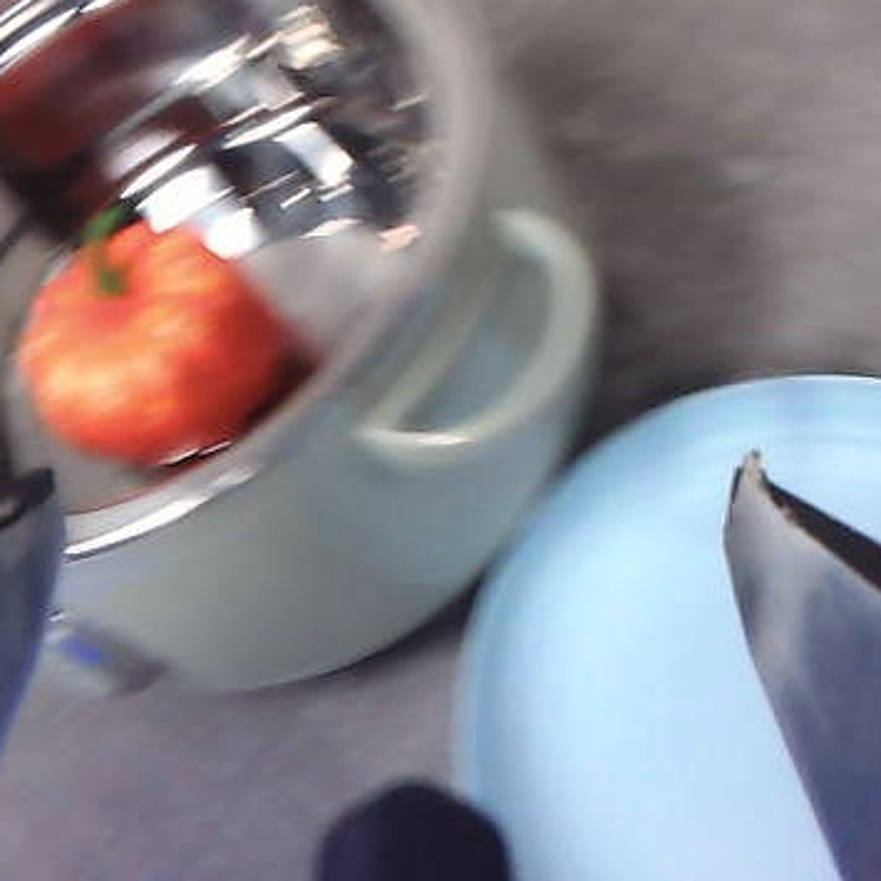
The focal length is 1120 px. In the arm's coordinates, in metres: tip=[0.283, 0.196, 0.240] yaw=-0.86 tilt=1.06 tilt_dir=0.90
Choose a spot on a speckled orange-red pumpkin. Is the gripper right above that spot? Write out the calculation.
Speckled orange-red pumpkin: at (150, 341)
Where the gripper would land: (655, 868)
Offset right in the picture: about -0.119 m
Offset up in the picture: about 0.129 m
Picture right, in the arm's axes = (cos(yaw), sin(yaw)) = (cos(-0.86), sin(-0.86)) = (0.652, -0.758)
Picture up, in the arm's axes = (-sin(yaw), cos(yaw)) = (0.758, 0.652)
Move = offset right * picture right + offset up * picture up = -0.119 * (0.652, -0.758) + 0.129 * (0.758, 0.652) = (0.020, 0.174) m
New position = tip + move = (0.283, 0.196) + (0.020, 0.174) = (0.303, 0.370) m
Distance to move = sqrt(0.020^2 + 0.174^2) = 0.175 m
Lined up (within 0.02 m)? 0.175 >= 0.02, so no
